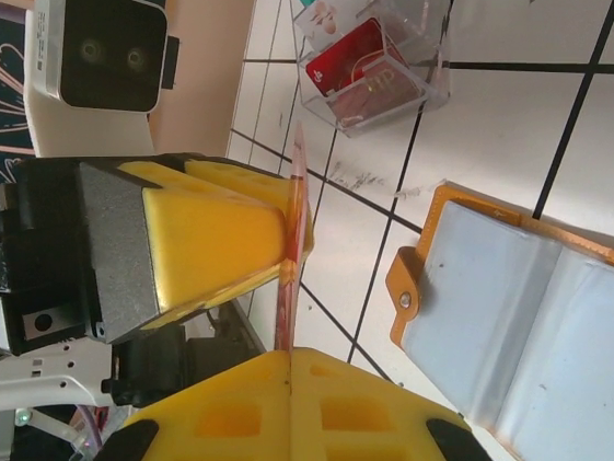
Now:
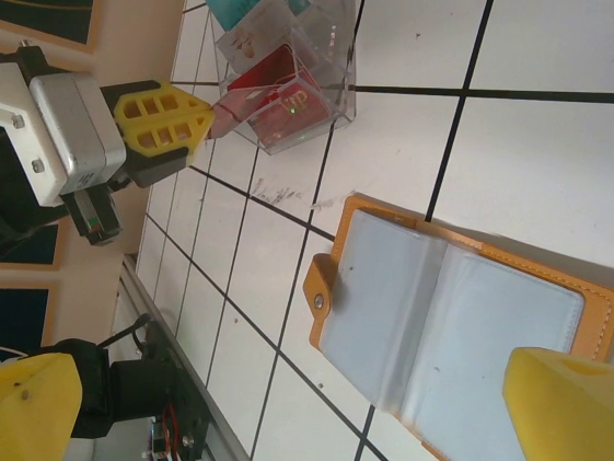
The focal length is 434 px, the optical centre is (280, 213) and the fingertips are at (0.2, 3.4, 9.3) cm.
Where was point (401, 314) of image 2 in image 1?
[501, 322]
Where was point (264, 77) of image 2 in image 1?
[346, 54]
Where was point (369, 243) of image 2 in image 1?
[463, 239]
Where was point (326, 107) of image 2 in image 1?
[416, 87]
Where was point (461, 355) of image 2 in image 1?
[576, 375]
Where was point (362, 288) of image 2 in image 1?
[454, 289]
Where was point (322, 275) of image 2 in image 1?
[409, 271]
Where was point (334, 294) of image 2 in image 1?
[421, 293]
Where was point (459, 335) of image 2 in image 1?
[574, 353]
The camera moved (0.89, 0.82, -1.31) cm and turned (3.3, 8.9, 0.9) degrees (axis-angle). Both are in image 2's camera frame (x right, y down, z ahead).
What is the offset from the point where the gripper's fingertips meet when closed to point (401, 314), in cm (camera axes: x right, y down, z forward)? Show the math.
Same point in image 1: (501, 322)
Lens distortion: small, but there's too little parallax to triangulate reliably
Depth ≈ 21.8 cm
Right of the camera = (x − centre x) × depth / focal length = (401 − 280) × 21.8 / 434 = 6.1 cm
Down from the camera = (y − centre y) × depth / focal length = (314 − 213) × 21.8 / 434 = 5.1 cm
Offset = (right, down, depth) − fingertips = (6.1, 5.1, 21.8) − (0.2, 3.4, 9.3) = (5.9, 1.7, 12.5) cm
Between the fingers? no
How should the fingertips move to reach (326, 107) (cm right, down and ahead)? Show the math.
Same point in image 1: (416, 87)
Lens distortion: small
Corrected for the turn = (416, 87) rotated by (-3.3, -8.9, -0.9) degrees = (342, 116)
Disparity in x = 342 − 326 = 16 px
Pixels from centre = 342 − 280 = 62 px
Depth = (focal length × move right − pixels from centre × move ahead) / disparity = (434 × 0.89 − 62 × (-1.31)) / 16 = (386.26 − (-81.22)) / 16 = 467.48 / 16 = 29.2 cm
Right of the camera = (x − centre x) × depth / focal length = (326 − 280) × 29.2 / 434 = 3.1 cm
Down from the camera = (y − centre y) × depth / focal length = (107 − 213) × 29.2 / 434 = -7.1 cm
Offset = (right, down, depth) − fingertips = (3.1, -7.1, 29.2) − (0.2, 3.4, 9.3) = (2.9, -10.5, 19.9) cm
Between the fingers? no
